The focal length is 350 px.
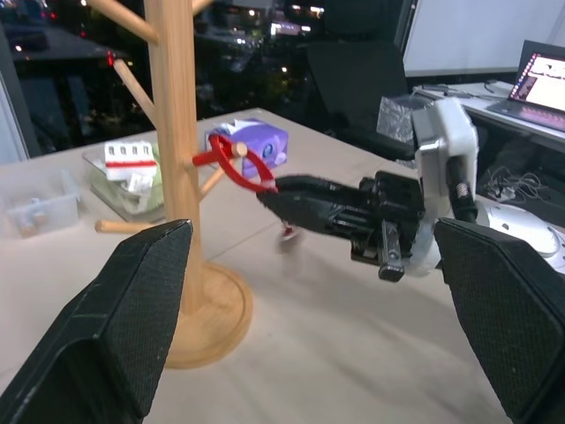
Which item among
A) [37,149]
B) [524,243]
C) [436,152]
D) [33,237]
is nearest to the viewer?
[524,243]

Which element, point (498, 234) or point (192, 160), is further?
point (192, 160)

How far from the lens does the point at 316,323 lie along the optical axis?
0.351 m

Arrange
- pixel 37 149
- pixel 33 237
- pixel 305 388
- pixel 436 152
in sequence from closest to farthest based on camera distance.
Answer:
pixel 436 152
pixel 305 388
pixel 33 237
pixel 37 149

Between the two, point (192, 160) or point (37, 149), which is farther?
point (37, 149)

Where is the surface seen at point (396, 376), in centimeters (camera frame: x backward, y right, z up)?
(-30.5, 10.1, -14.4)

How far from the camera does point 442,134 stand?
194 millimetres

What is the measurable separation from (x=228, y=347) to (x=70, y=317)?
0.277m

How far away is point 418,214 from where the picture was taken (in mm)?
235

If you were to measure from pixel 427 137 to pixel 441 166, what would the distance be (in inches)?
0.74

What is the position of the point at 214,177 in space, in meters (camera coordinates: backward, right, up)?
(-0.287, -0.056, 0.030)

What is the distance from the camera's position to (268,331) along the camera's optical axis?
1.110 feet

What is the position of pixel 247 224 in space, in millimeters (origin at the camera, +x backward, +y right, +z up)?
(-490, -49, -16)

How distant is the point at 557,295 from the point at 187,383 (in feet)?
0.943

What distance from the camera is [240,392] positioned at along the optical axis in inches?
11.13

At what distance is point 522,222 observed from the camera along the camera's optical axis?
0.900ft

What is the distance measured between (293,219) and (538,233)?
193 mm

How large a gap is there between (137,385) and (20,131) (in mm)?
919

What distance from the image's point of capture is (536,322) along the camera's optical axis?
0.062 meters

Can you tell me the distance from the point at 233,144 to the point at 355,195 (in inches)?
3.77

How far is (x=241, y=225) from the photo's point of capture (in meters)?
0.487

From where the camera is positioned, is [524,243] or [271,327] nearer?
[524,243]

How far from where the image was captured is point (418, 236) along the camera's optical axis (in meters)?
0.243
